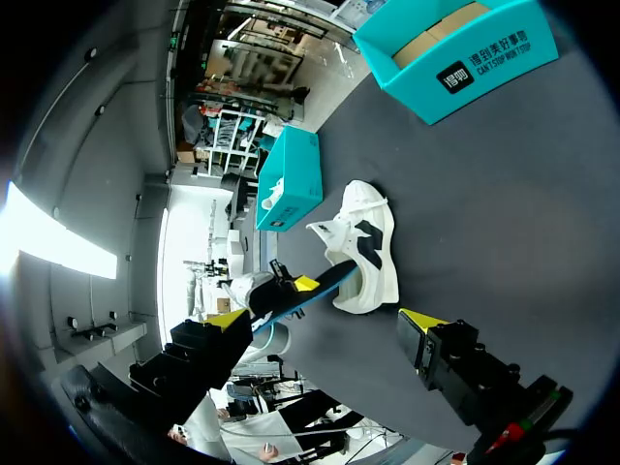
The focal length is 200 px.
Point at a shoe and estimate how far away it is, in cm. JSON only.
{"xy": [358, 236], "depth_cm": 37.8}
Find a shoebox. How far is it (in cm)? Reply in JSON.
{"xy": [294, 160], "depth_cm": 63.5}
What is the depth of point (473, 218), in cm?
25.5
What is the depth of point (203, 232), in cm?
432.0
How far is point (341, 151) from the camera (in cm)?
58.6
